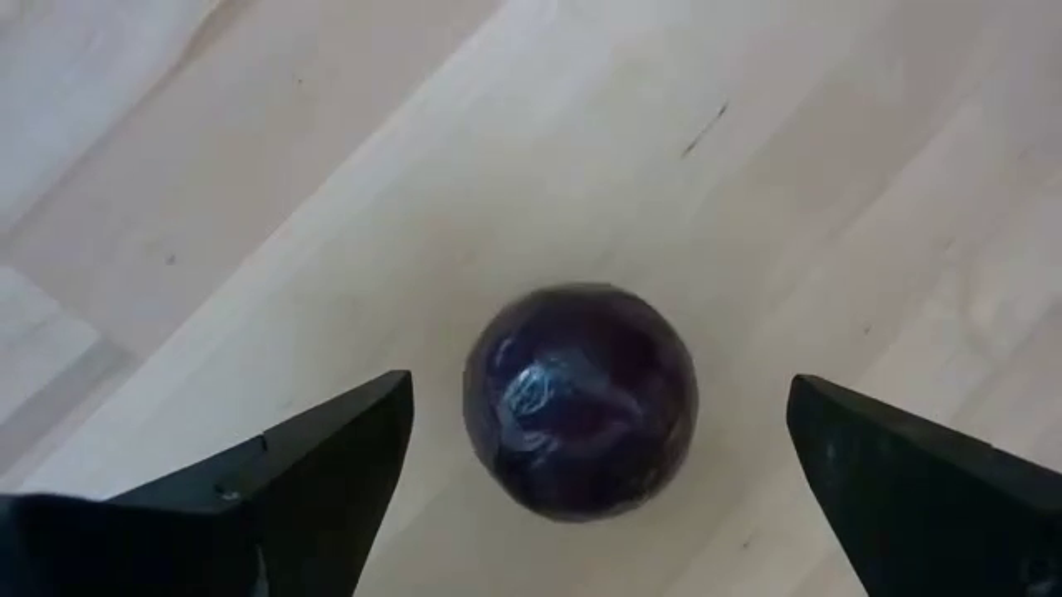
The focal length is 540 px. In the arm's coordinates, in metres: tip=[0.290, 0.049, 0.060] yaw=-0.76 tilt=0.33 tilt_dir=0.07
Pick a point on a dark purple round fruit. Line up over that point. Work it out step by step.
Dark purple round fruit: pixel (581, 383)
Going straight down, the gripper lands at: (557, 374)
Error right in the picture ≈ 0.006 m
Error up in the picture ≈ -0.002 m
Picture right, in the arm's axes = (cos(yaw), sin(yaw)) = (cos(-0.76), sin(-0.76)) = (0.725, -0.689)
Picture up, in the arm's axes = (-sin(yaw), cos(yaw)) = (0.689, 0.725)
Move = error right × picture right + error up × picture up = 0.006 × (0.725, -0.689) + (-0.002) × (0.689, 0.725) = (0.003, -0.006) m
New position = tip + move = (0.290, 0.049) + (0.003, -0.006) = (0.293, 0.043) m
Distance to move = √(0.003² + (-0.006)²) = 0.007 m
Lined up before moving (within 0.02 m)? 0.007 < 0.02, so yes
